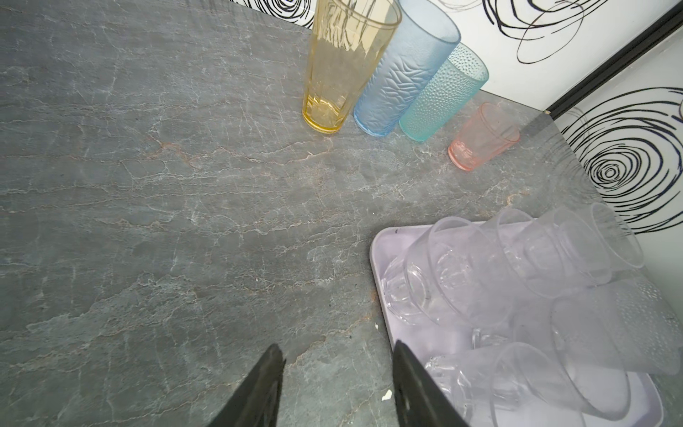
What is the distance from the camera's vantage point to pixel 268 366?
3.06 inches

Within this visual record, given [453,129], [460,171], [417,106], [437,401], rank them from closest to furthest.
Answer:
[437,401] < [417,106] < [460,171] < [453,129]

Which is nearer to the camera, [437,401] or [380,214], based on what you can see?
[437,401]

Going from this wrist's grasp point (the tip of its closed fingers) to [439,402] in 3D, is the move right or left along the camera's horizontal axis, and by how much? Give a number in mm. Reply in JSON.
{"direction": "right", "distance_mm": 28}

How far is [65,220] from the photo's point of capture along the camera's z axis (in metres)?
0.189

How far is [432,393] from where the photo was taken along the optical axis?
67 mm

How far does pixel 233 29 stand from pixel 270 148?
207 mm

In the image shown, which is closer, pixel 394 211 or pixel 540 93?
pixel 394 211

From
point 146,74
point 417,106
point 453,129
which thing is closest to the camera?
point 146,74

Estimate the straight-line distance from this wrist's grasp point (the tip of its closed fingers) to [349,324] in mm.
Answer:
146

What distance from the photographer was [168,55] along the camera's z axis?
0.292 meters

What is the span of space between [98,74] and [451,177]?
1.512 feet

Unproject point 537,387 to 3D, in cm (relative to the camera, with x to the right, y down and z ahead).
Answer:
(15.7, 12.6, 18.9)

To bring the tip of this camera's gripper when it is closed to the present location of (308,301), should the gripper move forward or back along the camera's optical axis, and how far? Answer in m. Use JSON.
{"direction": "forward", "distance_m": 0.134}

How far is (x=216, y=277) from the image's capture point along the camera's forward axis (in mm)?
209

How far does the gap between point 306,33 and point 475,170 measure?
0.372 metres

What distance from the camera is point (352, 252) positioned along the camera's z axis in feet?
0.872

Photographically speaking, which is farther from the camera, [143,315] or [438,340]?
[438,340]

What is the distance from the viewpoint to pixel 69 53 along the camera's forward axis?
9.83 inches

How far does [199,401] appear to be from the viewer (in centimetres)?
17.2

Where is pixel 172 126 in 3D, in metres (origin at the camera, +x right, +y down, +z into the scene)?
(-0.178, -0.090, 0.255)

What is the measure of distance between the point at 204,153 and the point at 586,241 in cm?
45.1

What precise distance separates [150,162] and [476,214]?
41.9 cm

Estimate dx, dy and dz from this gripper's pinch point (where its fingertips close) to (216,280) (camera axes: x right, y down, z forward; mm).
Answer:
(-106, 1, 114)

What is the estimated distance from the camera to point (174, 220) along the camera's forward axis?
0.711 ft

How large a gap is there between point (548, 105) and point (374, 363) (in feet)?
2.761

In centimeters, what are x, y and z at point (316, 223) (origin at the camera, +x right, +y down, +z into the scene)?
(-2.5, 0.8, 26.6)
